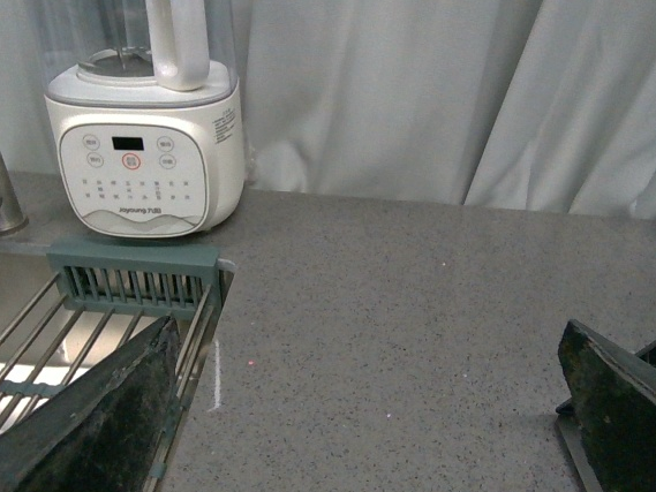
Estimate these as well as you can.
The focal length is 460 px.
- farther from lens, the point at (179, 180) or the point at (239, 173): point at (239, 173)
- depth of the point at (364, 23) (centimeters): 57.3
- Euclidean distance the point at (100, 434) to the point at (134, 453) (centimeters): 1.3
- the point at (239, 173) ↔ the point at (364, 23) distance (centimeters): 24.4
